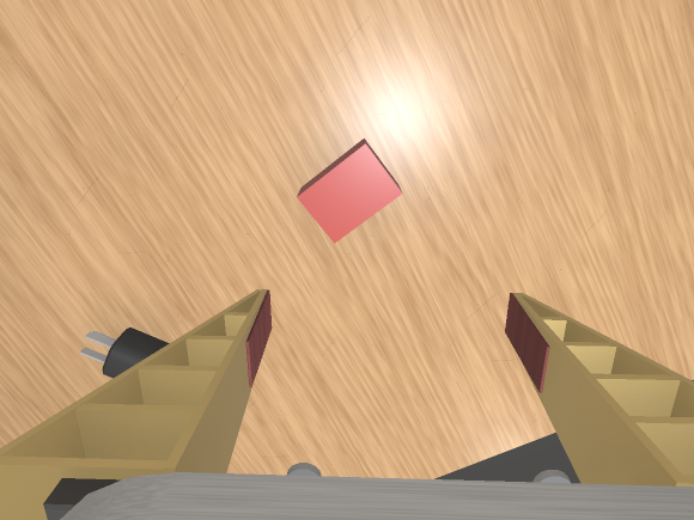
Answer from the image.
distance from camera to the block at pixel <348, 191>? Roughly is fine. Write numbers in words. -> Twenty-eight centimetres.
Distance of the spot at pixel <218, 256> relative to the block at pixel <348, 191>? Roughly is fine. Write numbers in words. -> Ten centimetres.
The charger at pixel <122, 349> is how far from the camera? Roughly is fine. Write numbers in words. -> Thirty-one centimetres.
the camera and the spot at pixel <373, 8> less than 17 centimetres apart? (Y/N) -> N.
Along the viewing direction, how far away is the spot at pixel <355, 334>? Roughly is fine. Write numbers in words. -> Thirty-four centimetres.
